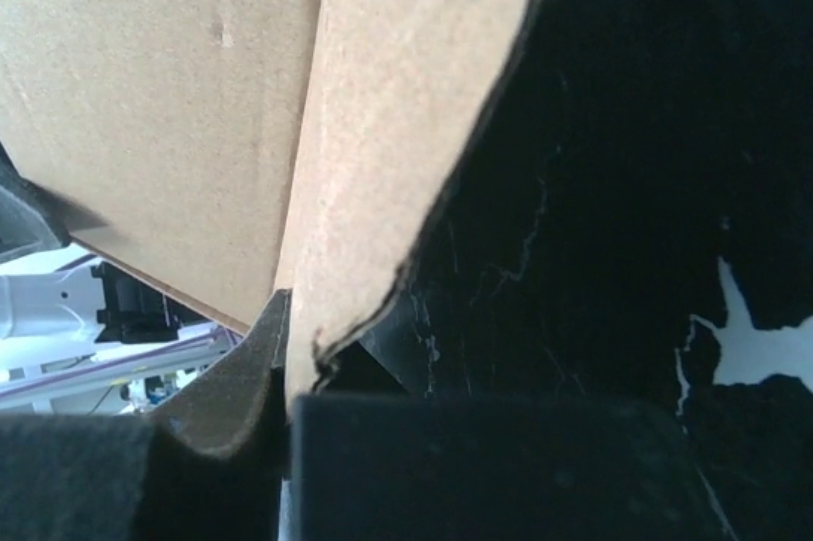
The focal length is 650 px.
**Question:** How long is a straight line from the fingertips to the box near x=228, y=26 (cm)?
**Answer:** About 6.5 centimeters straight-line.

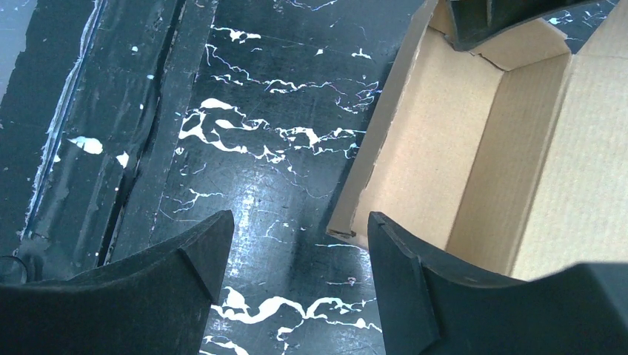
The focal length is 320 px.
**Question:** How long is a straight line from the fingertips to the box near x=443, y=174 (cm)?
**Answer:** About 14.7 centimeters straight-line.

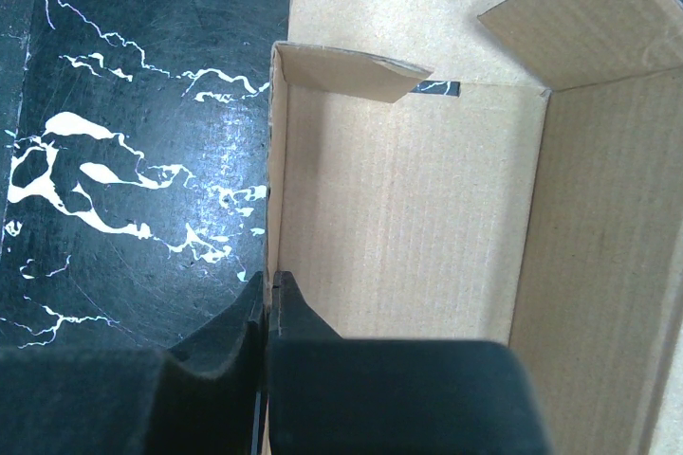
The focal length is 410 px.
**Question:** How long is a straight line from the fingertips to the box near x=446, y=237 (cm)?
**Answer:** About 6.5 centimeters straight-line.

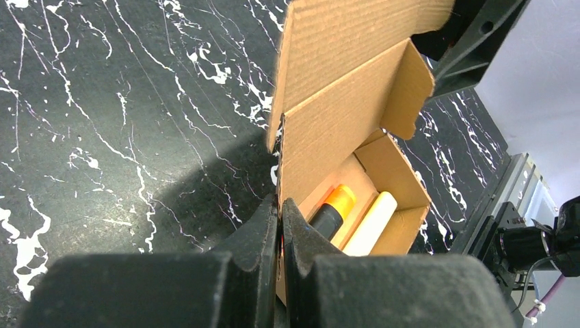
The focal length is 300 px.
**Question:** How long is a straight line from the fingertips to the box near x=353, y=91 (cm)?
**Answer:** About 8.7 centimeters straight-line.

